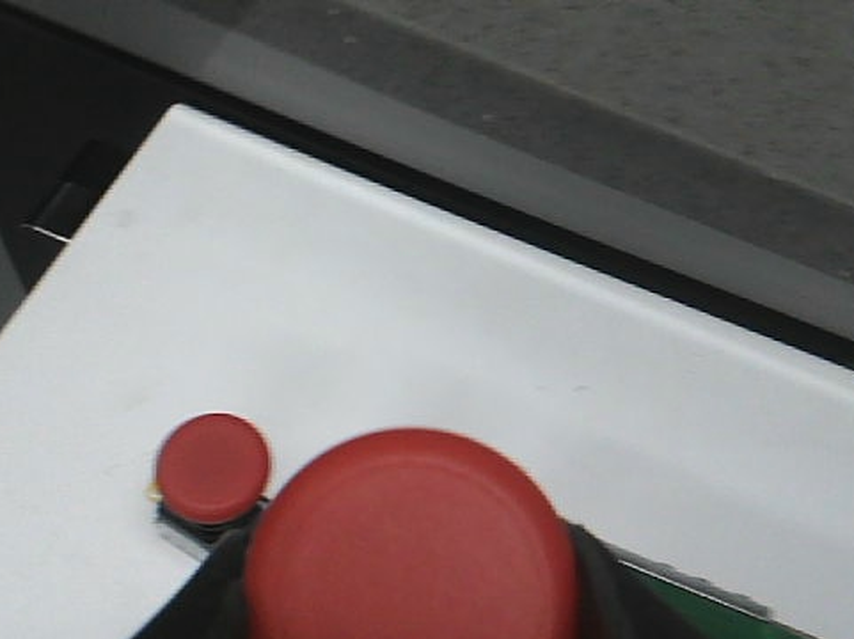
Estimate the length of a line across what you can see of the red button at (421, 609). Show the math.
True size ≈ 3.8 cm
Opposite edges: (251, 609), (576, 609)
Apparent size = 576 - 251 = 325 px
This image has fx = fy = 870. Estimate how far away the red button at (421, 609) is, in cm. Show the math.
Depth = focal length · true size / apparent size = 870 · 3.8 / 325 = 10.2 cm
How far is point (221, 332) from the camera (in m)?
0.392
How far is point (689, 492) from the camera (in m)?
0.383
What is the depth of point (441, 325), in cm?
40.7
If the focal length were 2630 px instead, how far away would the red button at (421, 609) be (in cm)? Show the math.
Depth = focal length · true size / apparent size = 2630 · 3.8 / 325 = 30.8 cm
